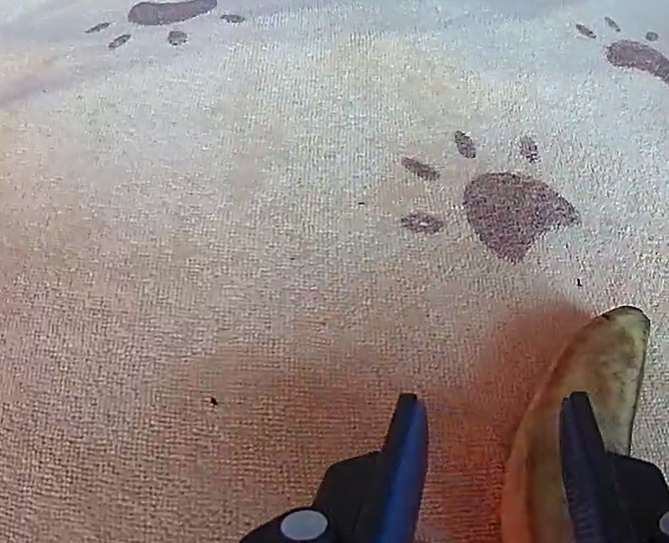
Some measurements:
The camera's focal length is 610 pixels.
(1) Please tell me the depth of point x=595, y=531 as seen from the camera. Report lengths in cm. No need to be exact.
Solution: Roughly 8 cm.
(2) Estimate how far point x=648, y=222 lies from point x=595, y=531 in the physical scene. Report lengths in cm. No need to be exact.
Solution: That's roughly 17 cm.
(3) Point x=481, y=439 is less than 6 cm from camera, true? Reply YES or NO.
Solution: NO
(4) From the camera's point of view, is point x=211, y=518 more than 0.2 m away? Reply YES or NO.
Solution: NO
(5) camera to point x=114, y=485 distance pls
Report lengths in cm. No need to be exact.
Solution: Somewhere near 14 cm.
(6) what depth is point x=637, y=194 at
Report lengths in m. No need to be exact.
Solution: Its depth is about 0.22 m.
